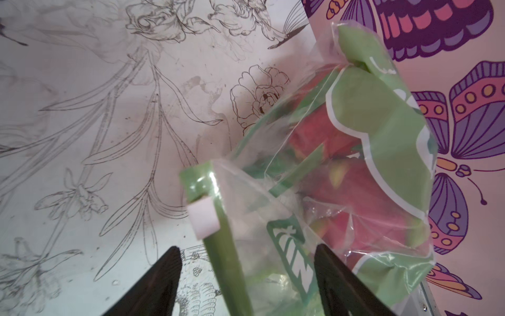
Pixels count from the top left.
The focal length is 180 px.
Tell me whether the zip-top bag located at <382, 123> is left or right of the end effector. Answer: right
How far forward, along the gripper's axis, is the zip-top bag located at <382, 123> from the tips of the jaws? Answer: about 67mm
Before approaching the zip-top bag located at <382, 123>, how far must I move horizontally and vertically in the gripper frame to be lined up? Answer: right: 100mm; up: 48mm
